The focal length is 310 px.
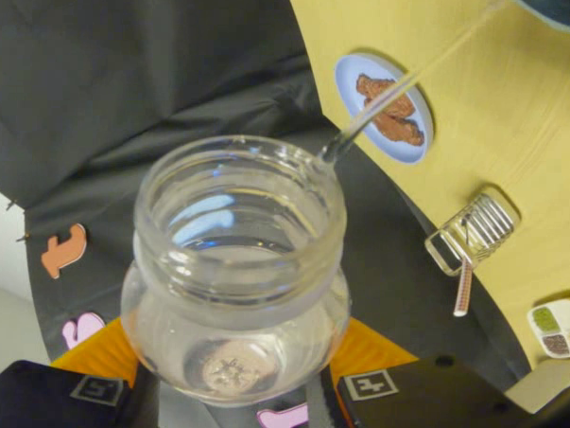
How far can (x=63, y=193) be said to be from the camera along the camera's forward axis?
119.1 cm

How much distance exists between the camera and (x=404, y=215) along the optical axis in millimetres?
697

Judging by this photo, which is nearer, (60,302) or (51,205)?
(60,302)

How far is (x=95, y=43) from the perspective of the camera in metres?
0.713

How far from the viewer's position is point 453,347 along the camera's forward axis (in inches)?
21.83

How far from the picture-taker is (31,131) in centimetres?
89.7

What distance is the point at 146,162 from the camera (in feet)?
3.506

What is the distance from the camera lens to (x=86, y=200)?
1137 mm

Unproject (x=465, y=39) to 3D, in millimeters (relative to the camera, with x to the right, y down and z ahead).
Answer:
(185, -180, 215)

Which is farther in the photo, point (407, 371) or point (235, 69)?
point (235, 69)

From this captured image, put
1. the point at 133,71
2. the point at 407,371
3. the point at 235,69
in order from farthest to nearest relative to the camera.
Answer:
the point at 235,69, the point at 133,71, the point at 407,371

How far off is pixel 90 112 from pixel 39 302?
3.216 feet

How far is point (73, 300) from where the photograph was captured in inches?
36.66

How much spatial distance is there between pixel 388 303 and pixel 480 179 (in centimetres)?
40.2

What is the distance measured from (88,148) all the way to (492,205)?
1.377 metres

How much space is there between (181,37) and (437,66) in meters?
0.895

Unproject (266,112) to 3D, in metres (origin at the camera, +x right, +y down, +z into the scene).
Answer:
(-0.054, -0.369, 0.936)
